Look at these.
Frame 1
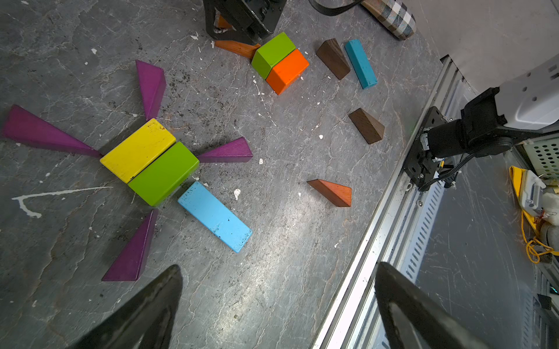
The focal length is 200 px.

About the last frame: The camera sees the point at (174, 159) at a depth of 0.198 meters.
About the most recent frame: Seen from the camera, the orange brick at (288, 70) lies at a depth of 0.277 meters.
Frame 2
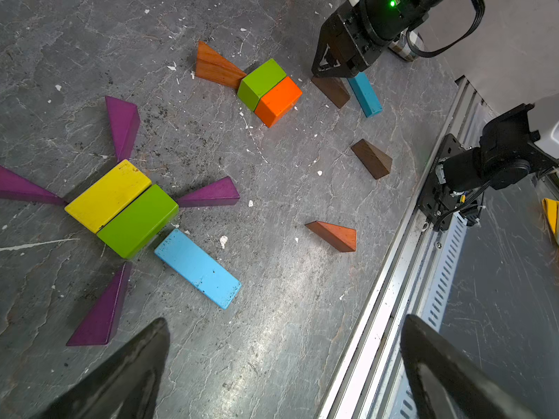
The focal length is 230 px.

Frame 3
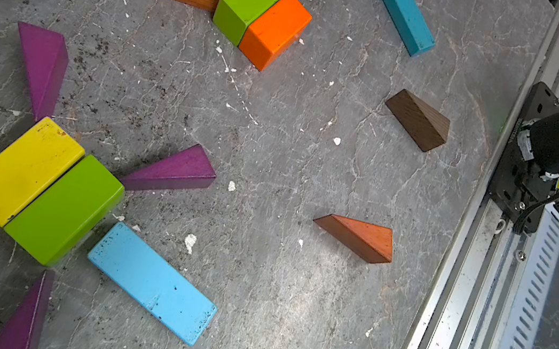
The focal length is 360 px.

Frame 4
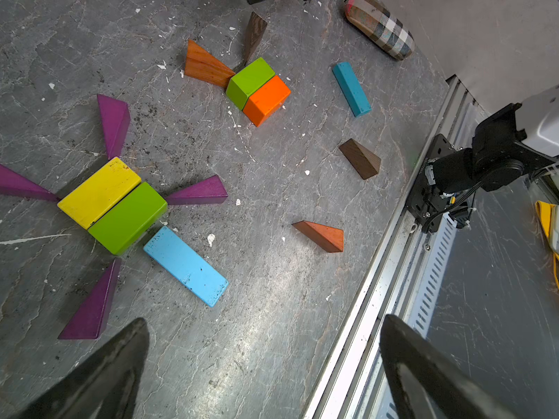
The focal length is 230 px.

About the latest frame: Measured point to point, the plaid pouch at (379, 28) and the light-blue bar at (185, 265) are 0.514 meters apart.
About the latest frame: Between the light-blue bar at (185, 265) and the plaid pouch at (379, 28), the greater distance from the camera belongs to the plaid pouch.
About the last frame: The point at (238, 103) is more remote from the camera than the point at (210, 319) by 0.058 meters.
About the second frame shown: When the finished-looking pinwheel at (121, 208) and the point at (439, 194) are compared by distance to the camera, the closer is the finished-looking pinwheel at (121, 208).
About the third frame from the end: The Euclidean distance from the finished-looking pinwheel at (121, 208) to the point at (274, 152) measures 0.180 meters.
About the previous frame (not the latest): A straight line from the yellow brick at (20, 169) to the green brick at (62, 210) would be 0.031 meters long.
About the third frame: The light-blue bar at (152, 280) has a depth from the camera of 0.226 meters.
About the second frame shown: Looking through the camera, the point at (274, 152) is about 0.308 meters away.
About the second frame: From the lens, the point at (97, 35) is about 0.254 meters away.
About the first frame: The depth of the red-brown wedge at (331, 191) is 0.274 meters.
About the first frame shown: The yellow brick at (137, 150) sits 0.187 meters from the camera.
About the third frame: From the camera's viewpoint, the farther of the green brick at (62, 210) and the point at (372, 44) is the point at (372, 44).
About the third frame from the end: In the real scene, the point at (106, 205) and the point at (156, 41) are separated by 0.201 meters, point to point.
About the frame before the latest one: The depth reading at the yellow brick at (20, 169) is 0.200 meters.
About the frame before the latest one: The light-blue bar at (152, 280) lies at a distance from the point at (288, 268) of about 0.106 meters.
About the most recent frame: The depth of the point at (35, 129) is 0.202 meters.
